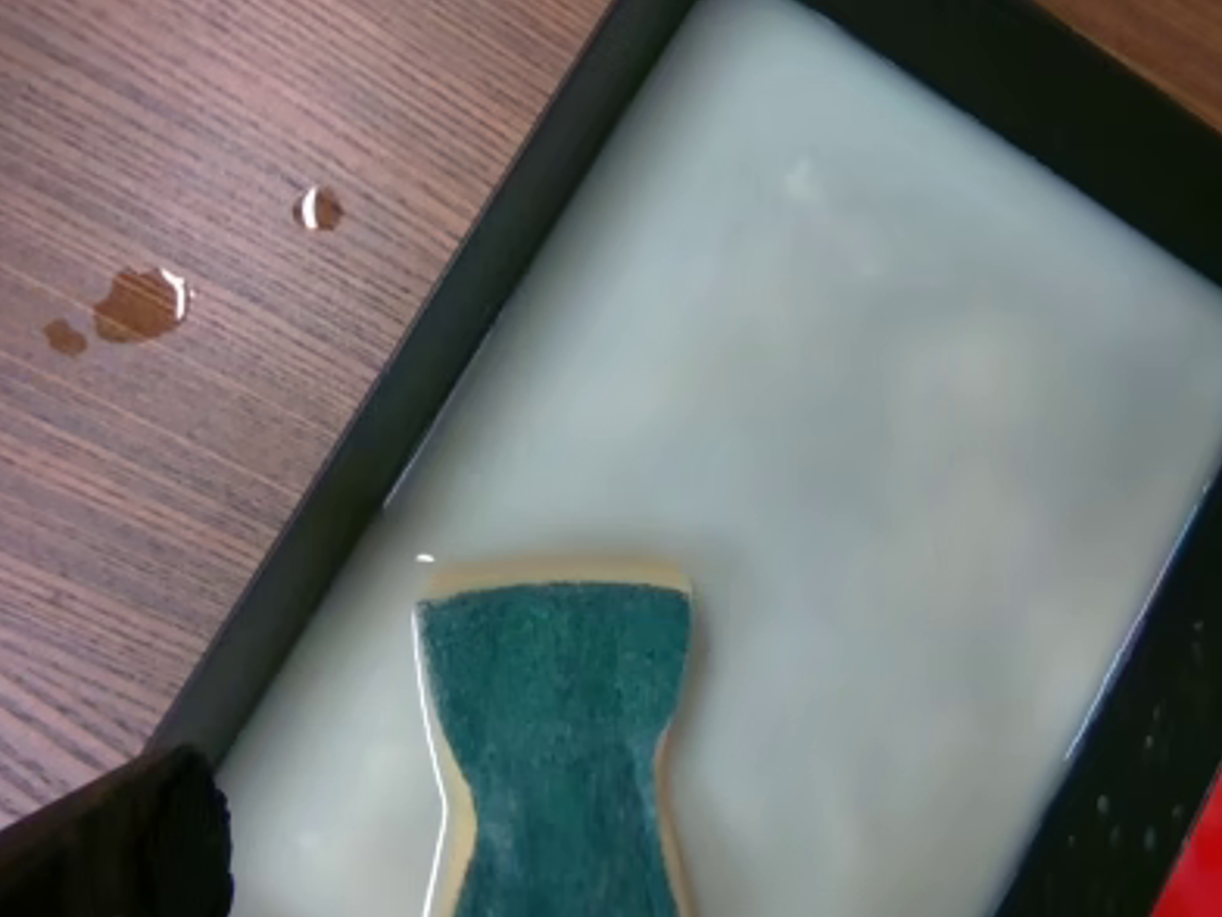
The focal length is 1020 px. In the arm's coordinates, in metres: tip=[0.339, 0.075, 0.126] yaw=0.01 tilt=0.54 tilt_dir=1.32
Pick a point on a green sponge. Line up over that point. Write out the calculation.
Green sponge: at (553, 640)
Going straight down, the gripper lands at: (639, 645)
Error right in the picture: about -0.017 m
Error up in the picture: about 0.000 m
Picture right, in the arm's axes = (cos(yaw), sin(yaw)) = (cos(0.01), sin(0.01)) = (1.000, 0.010)
Picture up, in the arm's axes = (-sin(yaw), cos(yaw)) = (-0.010, 1.000)
Move = error right * picture right + error up * picture up = -0.017 * (1.000, 0.010) + 0.000 * (-0.010, 1.000) = (-0.017, 0.000) m
Target = tip + move = (0.339, 0.075) + (-0.017, 0.000) = (0.322, 0.075) m
Length of the move = sqrt((-0.017)^2 + 0.000^2) = 0.017 m
Lined up to begin with (within 0.02 m)? 0.017 < 0.02, so yes
